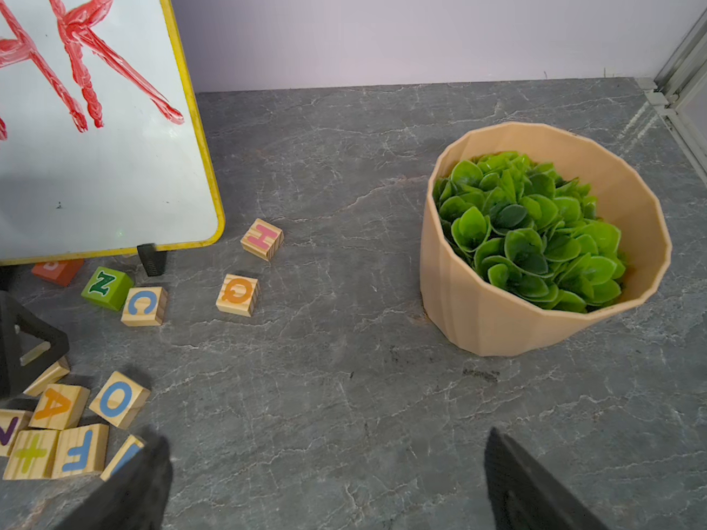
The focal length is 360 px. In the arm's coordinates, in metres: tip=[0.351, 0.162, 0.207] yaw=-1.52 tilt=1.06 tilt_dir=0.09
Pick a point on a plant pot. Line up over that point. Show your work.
Plant pot: pixel (535, 296)
Spot straight below the gripper: (344, 495)
Gap right in the picture: about 0.109 m
Gap up in the picture: about 0.083 m
Picture right, in the arm's axes = (cos(yaw), sin(yaw)) = (cos(-1.52), sin(-1.52)) = (0.051, -0.999)
Picture up, in the arm's axes = (-sin(yaw), cos(yaw)) = (0.999, 0.051)
Move = gap right * picture right + gap up * picture up = 0.109 * (0.051, -0.999) + 0.083 * (0.999, 0.051) = (0.088, -0.105) m
Goal = tip + move = (0.351, 0.162) + (0.088, -0.105) = (0.439, 0.057) m
Distance to move = sqrt(0.088^2 + (-0.105)^2) = 0.137 m
Lined up before the move (within 0.02 m)? 0.137 >= 0.02, so no
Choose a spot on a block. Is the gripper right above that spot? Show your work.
Block: pixel (58, 406)
Spot straight below the gripper: (344, 495)
Gap right in the picture: about -0.219 m
Gap up in the picture: about 0.052 m
Picture right, in the arm's axes = (cos(yaw), sin(yaw)) = (cos(-1.52), sin(-1.52)) = (0.051, -0.999)
Picture up, in the arm's axes = (-sin(yaw), cos(yaw)) = (0.999, 0.051)
Move = gap right * picture right + gap up * picture up = -0.219 * (0.051, -0.999) + 0.052 * (0.999, 0.051) = (0.041, 0.221) m
Goal = tip + move = (0.351, 0.162) + (0.041, 0.221) = (0.392, 0.383) m
Distance to move = sqrt(0.041^2 + 0.221^2) = 0.225 m
Lined up (within 0.02 m)? 0.225 >= 0.02, so no
